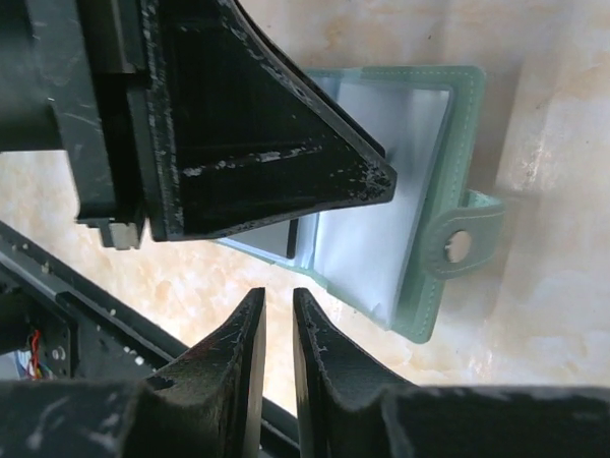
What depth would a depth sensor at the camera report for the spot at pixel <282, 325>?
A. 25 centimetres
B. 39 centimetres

A

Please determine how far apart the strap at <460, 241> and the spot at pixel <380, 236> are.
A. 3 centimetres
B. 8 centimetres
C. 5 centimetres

A

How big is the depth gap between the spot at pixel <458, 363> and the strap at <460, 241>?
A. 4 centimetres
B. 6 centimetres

A

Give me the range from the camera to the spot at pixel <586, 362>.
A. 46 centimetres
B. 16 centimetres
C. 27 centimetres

B

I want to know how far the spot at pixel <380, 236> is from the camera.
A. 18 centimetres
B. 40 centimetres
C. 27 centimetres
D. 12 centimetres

A

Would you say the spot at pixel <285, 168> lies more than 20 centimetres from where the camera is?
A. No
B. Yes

A

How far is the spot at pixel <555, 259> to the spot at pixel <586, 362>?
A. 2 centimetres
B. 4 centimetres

B

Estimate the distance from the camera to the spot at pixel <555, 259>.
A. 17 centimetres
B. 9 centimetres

A

